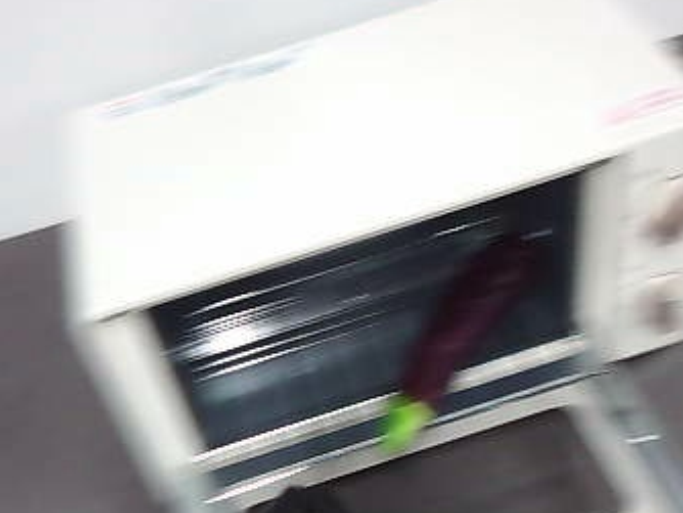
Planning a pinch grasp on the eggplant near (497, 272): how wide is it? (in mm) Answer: About 33 mm
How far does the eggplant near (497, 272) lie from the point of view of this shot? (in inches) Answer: About 22.1 in
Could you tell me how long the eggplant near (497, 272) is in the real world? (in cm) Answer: About 14.8 cm
